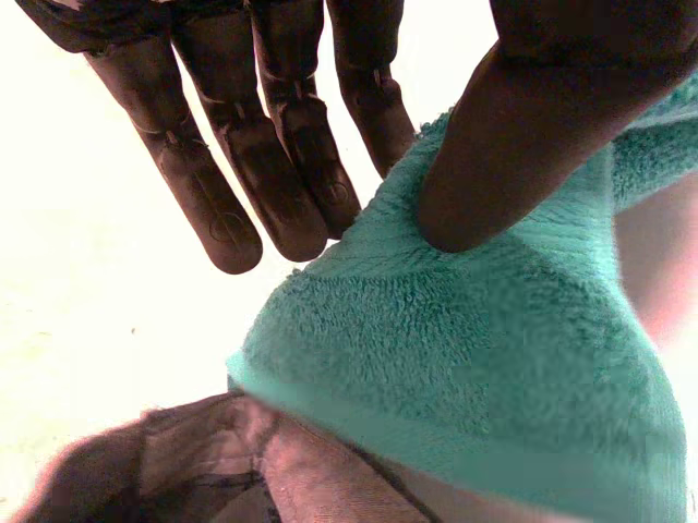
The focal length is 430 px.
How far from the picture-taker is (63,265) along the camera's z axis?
530 mm

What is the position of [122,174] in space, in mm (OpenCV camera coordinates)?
(-297, -118, 556)

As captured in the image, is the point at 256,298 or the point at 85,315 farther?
the point at 256,298

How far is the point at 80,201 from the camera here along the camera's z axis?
535 mm

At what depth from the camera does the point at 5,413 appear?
510 mm

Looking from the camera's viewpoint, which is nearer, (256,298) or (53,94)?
(53,94)

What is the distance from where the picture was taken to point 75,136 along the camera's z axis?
1.733 feet

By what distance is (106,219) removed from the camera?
0.550m

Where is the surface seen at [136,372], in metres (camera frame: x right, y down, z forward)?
(-0.289, 0.145, 0.578)

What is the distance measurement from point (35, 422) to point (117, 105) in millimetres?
412

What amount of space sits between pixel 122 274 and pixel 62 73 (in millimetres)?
255

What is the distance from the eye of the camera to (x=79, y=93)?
0.527 metres

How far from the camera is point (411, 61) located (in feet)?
2.520

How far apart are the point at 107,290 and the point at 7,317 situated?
0.357 ft

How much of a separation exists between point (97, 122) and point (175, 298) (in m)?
0.246

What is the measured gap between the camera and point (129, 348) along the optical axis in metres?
0.572

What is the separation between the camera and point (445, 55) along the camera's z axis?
80.4 centimetres

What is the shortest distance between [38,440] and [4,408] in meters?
0.057

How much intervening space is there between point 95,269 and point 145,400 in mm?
190

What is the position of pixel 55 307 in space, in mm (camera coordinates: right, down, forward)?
(-367, 53, 528)

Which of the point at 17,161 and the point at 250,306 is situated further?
the point at 250,306
